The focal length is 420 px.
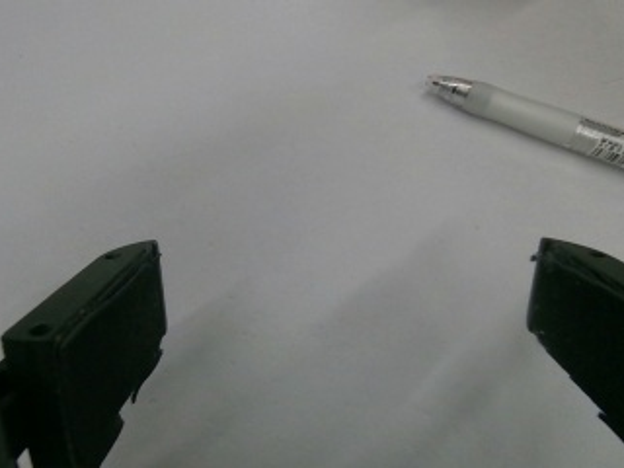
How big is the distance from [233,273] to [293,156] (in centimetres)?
4.8

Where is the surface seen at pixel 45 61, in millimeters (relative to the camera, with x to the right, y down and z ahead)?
(-107, -69, 166)

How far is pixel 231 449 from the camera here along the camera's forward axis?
0.342 feet

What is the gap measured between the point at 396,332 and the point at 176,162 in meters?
0.092

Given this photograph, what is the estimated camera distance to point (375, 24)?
186 millimetres

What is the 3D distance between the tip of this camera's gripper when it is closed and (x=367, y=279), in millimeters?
18

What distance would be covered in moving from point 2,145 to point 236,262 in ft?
0.316

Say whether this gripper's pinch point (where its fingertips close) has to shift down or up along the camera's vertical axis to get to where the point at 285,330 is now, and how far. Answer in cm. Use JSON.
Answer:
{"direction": "down", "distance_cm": 2.0}

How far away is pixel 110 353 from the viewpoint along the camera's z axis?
0.227 ft

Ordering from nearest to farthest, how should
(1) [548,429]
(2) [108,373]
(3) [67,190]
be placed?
(2) [108,373] → (1) [548,429] → (3) [67,190]

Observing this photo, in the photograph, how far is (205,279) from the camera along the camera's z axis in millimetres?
125

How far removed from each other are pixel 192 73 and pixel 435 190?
0.342 feet

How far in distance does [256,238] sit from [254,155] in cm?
3.3

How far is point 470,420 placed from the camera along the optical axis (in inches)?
4.33

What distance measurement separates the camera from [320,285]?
12.6 cm

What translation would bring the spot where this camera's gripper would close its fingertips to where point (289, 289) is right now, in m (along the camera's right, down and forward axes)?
(-0.014, 0.009, 0.011)

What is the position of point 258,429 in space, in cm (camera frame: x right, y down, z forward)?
(-1.4, 5.0, 10.6)

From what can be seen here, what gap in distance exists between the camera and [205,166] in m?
0.145

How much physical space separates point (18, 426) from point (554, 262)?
94 millimetres

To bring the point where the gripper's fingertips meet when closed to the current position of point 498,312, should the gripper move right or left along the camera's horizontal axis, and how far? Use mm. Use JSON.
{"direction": "right", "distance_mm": 47}

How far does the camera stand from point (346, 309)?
0.403 feet

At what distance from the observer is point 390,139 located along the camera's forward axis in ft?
0.507

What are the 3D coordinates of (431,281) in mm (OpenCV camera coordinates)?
(36, 14, 128)

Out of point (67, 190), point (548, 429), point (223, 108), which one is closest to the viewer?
point (548, 429)

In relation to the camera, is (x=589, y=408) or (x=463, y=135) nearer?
(x=589, y=408)

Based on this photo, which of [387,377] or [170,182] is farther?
[170,182]

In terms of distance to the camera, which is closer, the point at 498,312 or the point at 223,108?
the point at 498,312
